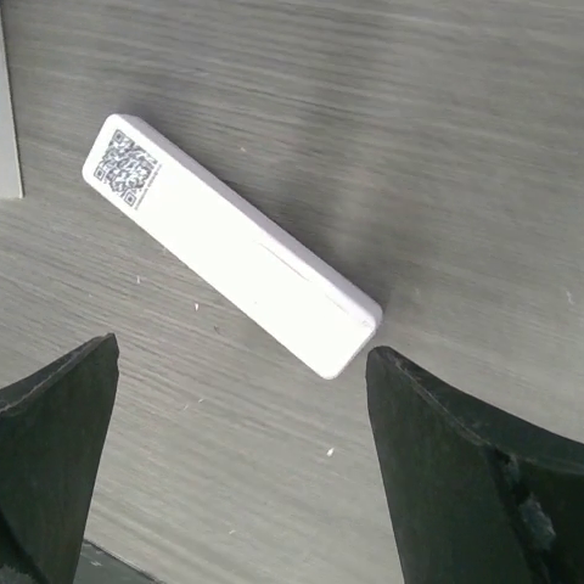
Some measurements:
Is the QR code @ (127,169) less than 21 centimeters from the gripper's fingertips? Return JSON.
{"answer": true}

